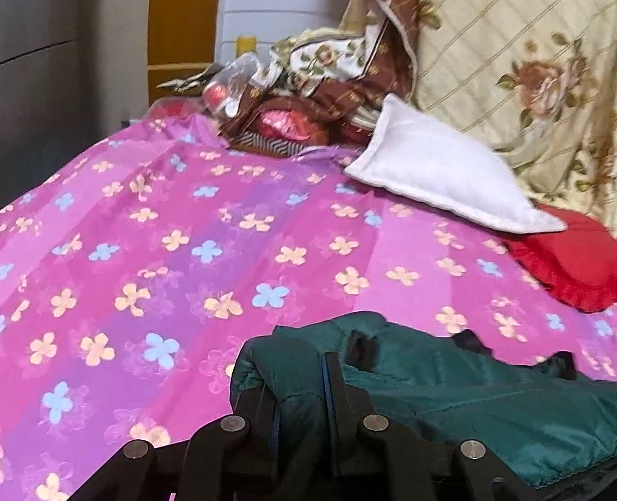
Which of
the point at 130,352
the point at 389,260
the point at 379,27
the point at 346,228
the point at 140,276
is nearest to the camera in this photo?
the point at 130,352

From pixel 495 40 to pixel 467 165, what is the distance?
434mm

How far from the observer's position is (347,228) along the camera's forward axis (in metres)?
0.459

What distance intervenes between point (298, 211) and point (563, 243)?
1.551 ft

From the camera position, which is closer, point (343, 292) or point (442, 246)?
point (343, 292)

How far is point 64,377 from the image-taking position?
8.55 inches

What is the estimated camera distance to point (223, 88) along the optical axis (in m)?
0.758

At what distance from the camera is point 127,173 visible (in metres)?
0.484

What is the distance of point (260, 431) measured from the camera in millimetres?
77

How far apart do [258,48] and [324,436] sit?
1.117 m

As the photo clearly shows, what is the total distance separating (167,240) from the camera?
1.286 ft

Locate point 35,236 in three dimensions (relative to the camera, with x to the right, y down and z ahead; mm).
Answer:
(-424, -34, 358)

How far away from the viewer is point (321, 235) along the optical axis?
0.437 metres

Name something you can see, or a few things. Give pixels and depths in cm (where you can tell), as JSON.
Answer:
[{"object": "bed", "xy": [110, 265], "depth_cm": 34.3}, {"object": "green quilted jacket", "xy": [511, 409]}, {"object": "white pillow", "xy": [439, 177], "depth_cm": 53.2}]

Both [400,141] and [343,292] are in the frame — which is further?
[400,141]

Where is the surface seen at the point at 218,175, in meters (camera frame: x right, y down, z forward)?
(-0.161, -0.138, 0.549)

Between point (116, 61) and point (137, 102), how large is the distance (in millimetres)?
254

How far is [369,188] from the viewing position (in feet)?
1.882
